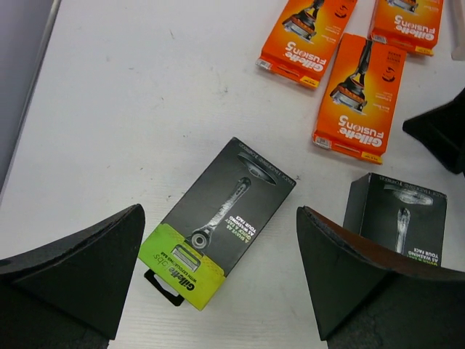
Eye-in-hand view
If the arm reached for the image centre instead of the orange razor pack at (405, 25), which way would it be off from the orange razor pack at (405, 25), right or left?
Left.

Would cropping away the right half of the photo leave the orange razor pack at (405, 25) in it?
No.

